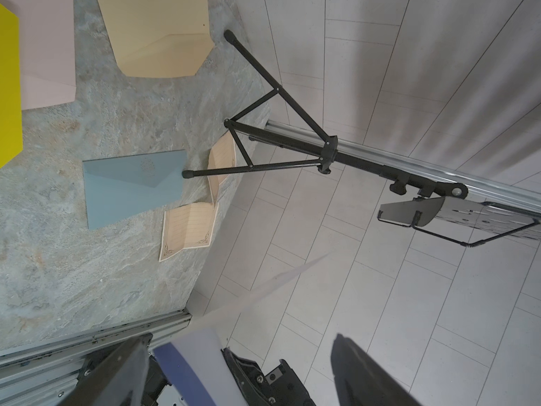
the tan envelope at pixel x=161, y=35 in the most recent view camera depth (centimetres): 36.1
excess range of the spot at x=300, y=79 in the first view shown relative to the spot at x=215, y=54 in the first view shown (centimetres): 14.7
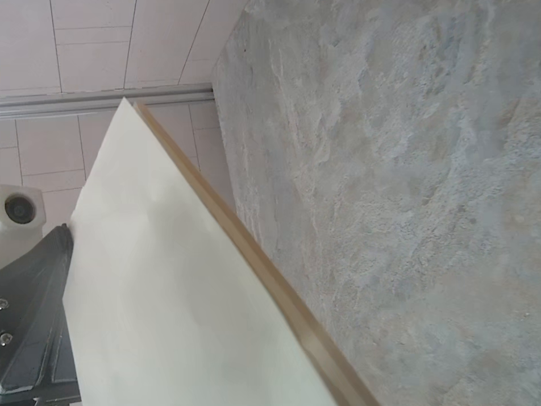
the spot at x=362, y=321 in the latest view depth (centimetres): 51.8
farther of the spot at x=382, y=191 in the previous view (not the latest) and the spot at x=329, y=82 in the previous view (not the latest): spot at x=382, y=191 in the previous view (not the latest)
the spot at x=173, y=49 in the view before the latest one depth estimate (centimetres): 38.9
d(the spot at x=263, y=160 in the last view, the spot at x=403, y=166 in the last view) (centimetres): 29.6
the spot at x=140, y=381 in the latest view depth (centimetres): 12.7
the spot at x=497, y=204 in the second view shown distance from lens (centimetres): 37.1
